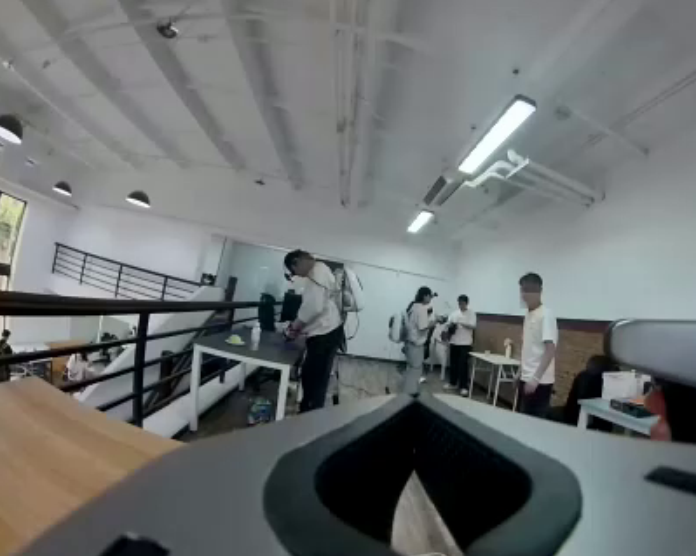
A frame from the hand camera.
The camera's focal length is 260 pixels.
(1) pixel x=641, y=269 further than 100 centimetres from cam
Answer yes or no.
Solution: Yes.
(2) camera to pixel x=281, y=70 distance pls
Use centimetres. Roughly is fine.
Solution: Approx. 263 centimetres.
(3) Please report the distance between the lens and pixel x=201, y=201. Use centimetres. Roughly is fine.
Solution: Approx. 586 centimetres.
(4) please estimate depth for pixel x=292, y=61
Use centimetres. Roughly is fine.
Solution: Approx. 246 centimetres.
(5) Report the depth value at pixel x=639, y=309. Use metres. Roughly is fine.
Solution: Approx. 1.42 metres.
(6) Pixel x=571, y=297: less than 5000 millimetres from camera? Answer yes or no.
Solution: Yes.
